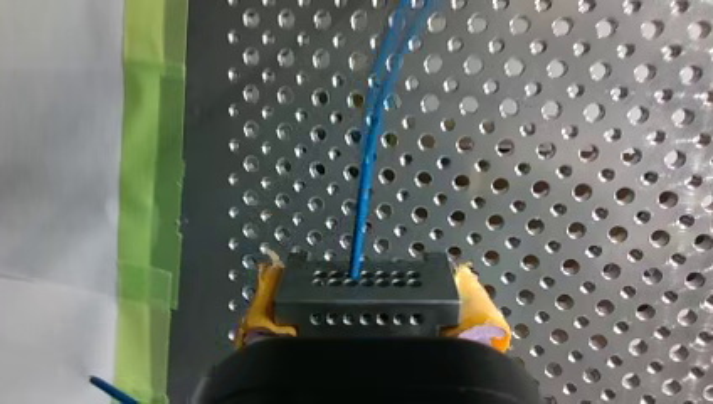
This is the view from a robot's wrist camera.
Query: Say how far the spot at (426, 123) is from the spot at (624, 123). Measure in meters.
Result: 0.096m.
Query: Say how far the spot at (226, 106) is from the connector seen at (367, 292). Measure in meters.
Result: 0.208m.
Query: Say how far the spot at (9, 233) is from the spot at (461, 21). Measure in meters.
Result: 0.328m.
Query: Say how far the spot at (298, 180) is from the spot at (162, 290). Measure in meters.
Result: 0.119m.
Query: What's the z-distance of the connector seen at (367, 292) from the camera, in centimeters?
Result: 11.4cm.
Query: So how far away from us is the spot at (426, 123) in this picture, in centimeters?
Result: 26.8cm.
